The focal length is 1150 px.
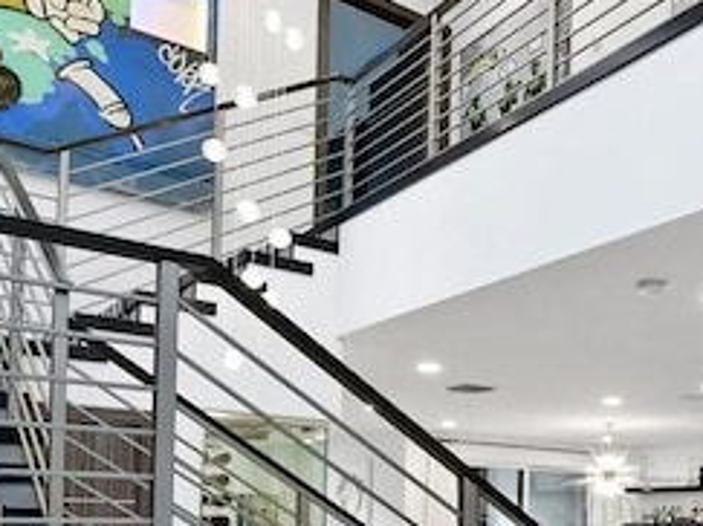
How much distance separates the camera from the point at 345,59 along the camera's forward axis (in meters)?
9.69

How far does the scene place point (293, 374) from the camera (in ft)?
24.1

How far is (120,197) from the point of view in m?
7.60

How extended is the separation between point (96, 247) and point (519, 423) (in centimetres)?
1102

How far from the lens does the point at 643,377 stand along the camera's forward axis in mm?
8861

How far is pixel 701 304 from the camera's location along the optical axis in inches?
235

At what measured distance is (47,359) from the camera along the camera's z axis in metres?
5.16

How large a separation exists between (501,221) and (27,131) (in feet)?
10.4

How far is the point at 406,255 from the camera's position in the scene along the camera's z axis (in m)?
6.73

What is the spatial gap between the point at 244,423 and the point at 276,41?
282 centimetres

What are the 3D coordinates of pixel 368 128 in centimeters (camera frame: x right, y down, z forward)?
(14, -100, 854)

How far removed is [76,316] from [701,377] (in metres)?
5.41

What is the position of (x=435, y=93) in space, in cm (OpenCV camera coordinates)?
(52, -104, 697)

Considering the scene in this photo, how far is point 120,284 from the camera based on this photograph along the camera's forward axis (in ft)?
23.1

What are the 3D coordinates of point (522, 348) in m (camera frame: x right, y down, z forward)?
(1.14, 0.56, 7.59)

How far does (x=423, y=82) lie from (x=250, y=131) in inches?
59.4

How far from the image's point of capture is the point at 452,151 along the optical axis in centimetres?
624
